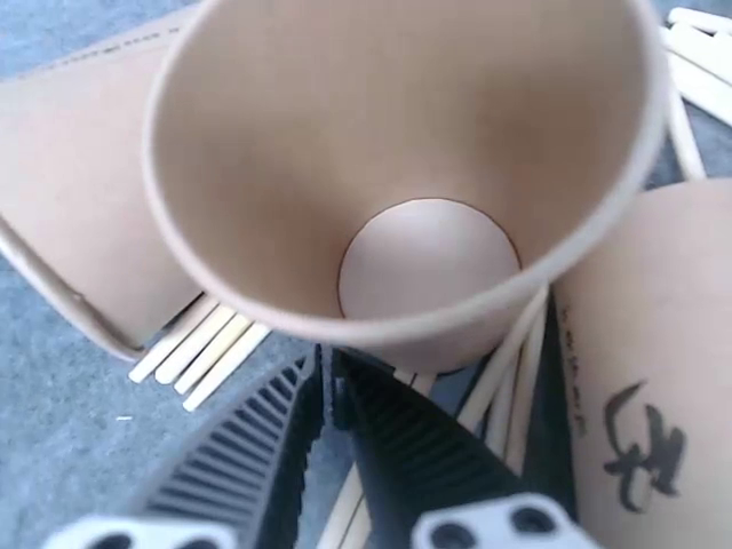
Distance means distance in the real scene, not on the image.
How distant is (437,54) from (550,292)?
79 mm

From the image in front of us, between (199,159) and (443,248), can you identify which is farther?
(443,248)

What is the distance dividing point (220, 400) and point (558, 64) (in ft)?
0.394

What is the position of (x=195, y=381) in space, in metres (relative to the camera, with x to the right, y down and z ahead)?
(-0.049, 0.031, 0.151)

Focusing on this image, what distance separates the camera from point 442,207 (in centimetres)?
15.6

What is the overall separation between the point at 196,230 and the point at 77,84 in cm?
5.5

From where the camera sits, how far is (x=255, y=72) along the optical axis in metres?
0.093

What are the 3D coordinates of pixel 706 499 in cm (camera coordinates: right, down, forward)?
(5.5, 3.6, 8.2)

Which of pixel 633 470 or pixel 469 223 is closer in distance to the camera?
pixel 633 470

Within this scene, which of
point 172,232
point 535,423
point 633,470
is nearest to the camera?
point 172,232

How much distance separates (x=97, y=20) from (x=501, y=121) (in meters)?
0.163

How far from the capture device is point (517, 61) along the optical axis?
0.303 ft

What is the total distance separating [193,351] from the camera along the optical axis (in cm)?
15.2

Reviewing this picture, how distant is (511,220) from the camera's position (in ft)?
0.454

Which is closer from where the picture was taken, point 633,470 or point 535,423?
point 633,470

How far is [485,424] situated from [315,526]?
0.177ft

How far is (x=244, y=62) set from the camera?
90 millimetres

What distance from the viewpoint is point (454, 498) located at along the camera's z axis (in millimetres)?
79

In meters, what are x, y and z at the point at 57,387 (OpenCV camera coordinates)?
(-0.091, 0.033, 0.154)

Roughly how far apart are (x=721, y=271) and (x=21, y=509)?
183mm

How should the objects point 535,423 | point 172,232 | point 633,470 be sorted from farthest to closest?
point 535,423, point 633,470, point 172,232

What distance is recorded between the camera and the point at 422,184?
149mm

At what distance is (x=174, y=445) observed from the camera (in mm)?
147
